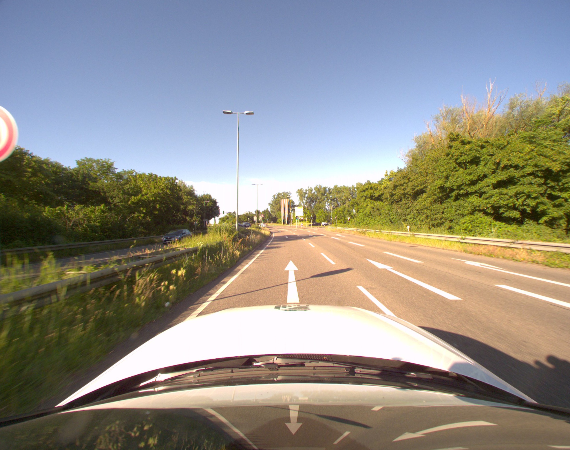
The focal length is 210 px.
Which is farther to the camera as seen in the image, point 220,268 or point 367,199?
point 367,199

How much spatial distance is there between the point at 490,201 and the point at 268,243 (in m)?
15.1

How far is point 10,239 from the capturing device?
13.4m

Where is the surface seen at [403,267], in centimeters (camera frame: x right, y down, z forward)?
(380, 144, 710)

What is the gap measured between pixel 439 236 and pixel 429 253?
3.33 metres

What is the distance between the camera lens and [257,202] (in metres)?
46.1

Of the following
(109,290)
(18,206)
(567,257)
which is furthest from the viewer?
(18,206)

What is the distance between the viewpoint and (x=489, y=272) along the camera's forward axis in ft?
20.4

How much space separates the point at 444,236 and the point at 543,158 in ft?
22.6

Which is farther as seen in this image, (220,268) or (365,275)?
(220,268)

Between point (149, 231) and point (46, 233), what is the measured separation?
41.2 ft

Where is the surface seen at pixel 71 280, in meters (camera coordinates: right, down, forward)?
(-3.28, 0.84, 3.22)

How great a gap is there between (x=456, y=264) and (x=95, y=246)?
72.6ft

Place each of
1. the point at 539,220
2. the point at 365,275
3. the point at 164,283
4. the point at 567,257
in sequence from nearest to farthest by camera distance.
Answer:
the point at 164,283 < the point at 365,275 < the point at 567,257 < the point at 539,220

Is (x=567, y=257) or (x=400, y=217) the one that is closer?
(x=567, y=257)

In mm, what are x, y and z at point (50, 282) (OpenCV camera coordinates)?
(-3292, 797, 2949)

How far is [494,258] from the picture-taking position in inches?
338

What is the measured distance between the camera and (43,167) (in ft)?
106

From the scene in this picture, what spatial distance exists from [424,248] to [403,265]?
19.2 feet

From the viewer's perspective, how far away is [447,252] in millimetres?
10340

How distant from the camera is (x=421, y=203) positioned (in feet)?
66.2

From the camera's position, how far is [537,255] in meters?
7.55

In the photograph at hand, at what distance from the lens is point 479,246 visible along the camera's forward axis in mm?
9797
